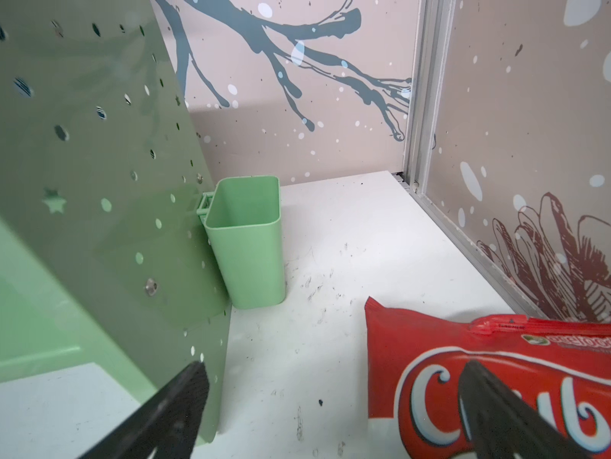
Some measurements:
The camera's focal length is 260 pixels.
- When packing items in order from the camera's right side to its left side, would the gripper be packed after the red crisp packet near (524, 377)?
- yes
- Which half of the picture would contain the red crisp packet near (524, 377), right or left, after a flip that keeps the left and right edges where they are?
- right
